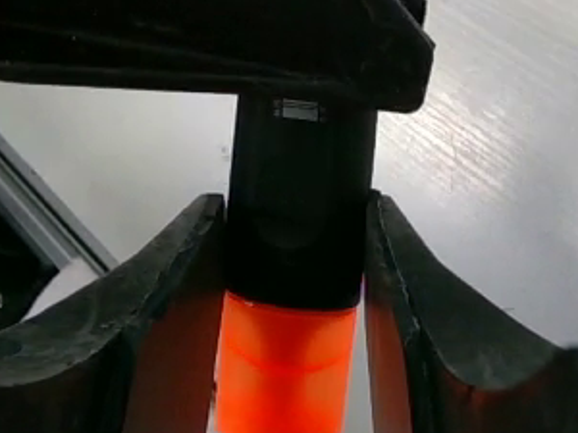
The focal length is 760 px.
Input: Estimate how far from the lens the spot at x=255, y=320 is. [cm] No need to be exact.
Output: 15 cm from the camera.
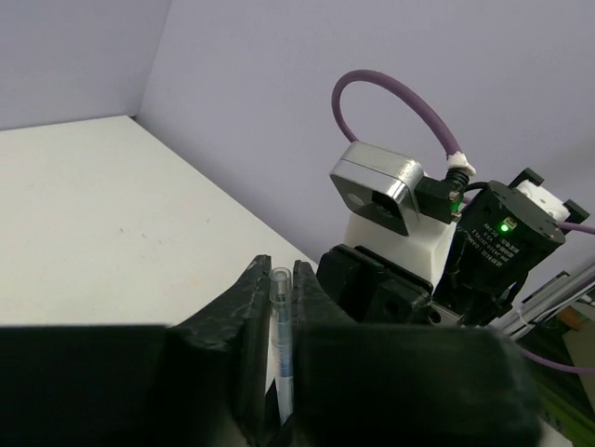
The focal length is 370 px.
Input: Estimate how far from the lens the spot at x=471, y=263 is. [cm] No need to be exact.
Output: 23 cm from the camera.
